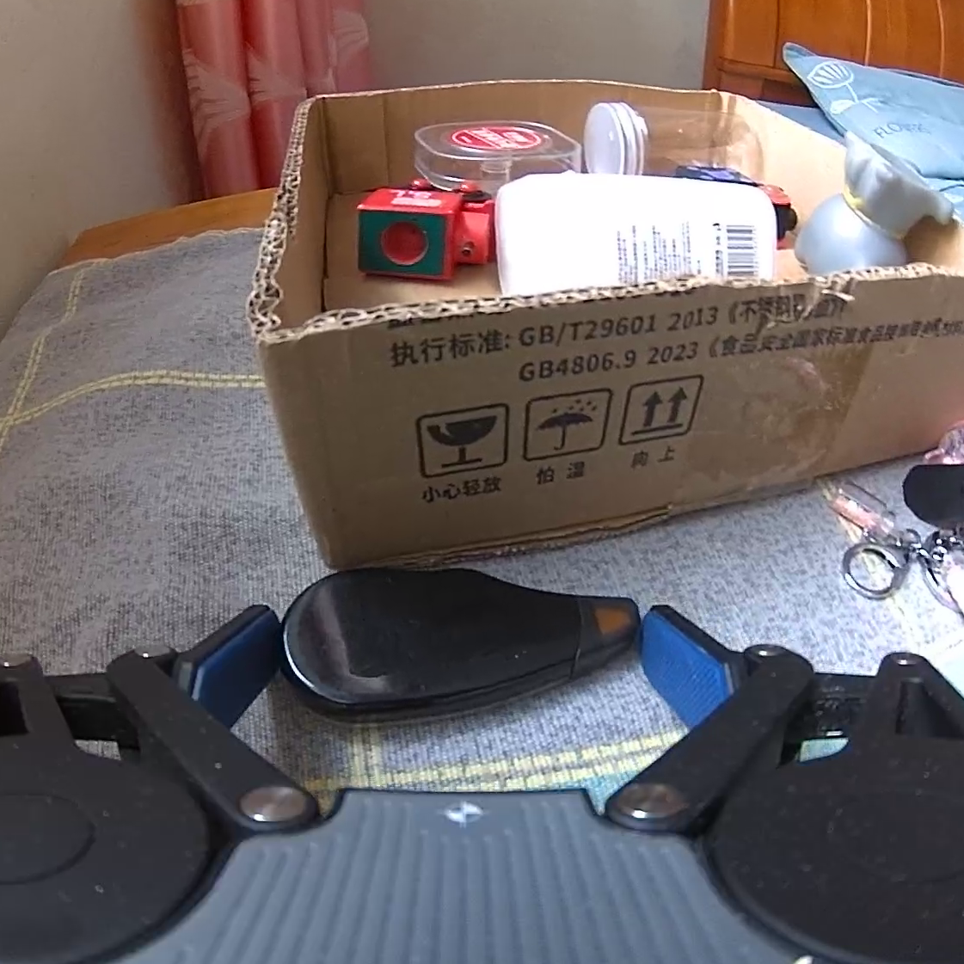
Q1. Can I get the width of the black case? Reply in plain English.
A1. About 3.4cm.

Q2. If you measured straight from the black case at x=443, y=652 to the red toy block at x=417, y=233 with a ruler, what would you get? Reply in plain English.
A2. Just about 15.5cm.

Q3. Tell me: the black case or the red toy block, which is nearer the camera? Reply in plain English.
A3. It looks like the black case is nearer.

